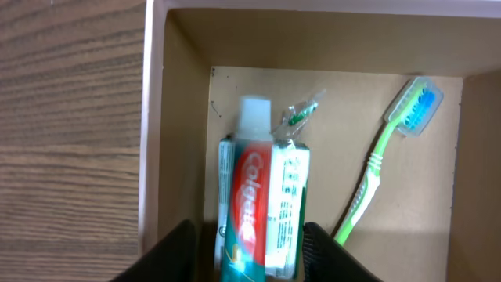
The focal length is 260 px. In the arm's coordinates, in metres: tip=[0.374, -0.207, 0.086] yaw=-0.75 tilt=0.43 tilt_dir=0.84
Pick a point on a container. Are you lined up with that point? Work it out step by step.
Container: pixel (279, 49)
Where the gripper would land: (249, 217)
Offset right in the image: about 0.015 m
Offset up in the image: about 0.084 m
Image right, in the arm's axes = (cos(yaw), sin(yaw)) = (cos(-0.75), sin(-0.75)) = (0.732, -0.682)
Image up, in the arm's axes = (-sin(yaw), cos(yaw)) = (0.682, 0.732)
Move = offset right * image right + offset up * image up = 0.015 * (0.732, -0.682) + 0.084 * (0.682, 0.732) = (0.068, 0.051) m
Target = tip + move = (0.374, -0.207) + (0.068, 0.051) = (0.442, -0.156) m
Length of the move = sqrt(0.068^2 + 0.051^2) = 0.085 m
Lined up (within 0.02 m)? 0.085 >= 0.02, so no
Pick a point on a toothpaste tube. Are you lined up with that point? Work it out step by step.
Toothpaste tube: pixel (243, 267)
Where the gripper would land: (249, 217)
Offset right in the image: about -0.003 m
Offset up in the image: about -0.025 m
Image right, in the arm's axes = (cos(yaw), sin(yaw)) = (cos(-0.75), sin(-0.75)) = (0.732, -0.682)
Image up, in the arm's axes = (-sin(yaw), cos(yaw)) = (0.682, 0.732)
Move = offset right * image right + offset up * image up = -0.003 * (0.732, -0.682) + (-0.025) * (0.682, 0.732) = (-0.019, -0.016) m
Target = tip + move = (0.374, -0.207) + (-0.019, -0.016) = (0.355, -0.223) m
Length of the move = sqrt((-0.019)^2 + (-0.016)^2) = 0.025 m
Lined up (within 0.02 m)? 0.025 >= 0.02, so no
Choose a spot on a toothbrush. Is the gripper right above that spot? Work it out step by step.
Toothbrush: pixel (411, 110)
Where the gripper would land: (249, 217)
Offset right in the image: about 0.109 m
Offset up in the image: about 0.054 m
Image right, in the arm's axes = (cos(yaw), sin(yaw)) = (cos(-0.75), sin(-0.75)) = (0.732, -0.682)
Image up, in the arm's axes = (-sin(yaw), cos(yaw)) = (0.682, 0.732)
Move = offset right * image right + offset up * image up = 0.109 * (0.732, -0.682) + 0.054 * (0.682, 0.732) = (0.117, -0.035) m
Target = tip + move = (0.374, -0.207) + (0.117, -0.035) = (0.491, -0.242) m
Length of the move = sqrt(0.117^2 + (-0.035)^2) = 0.122 m
Lined up (within 0.02 m)? 0.122 >= 0.02, so no
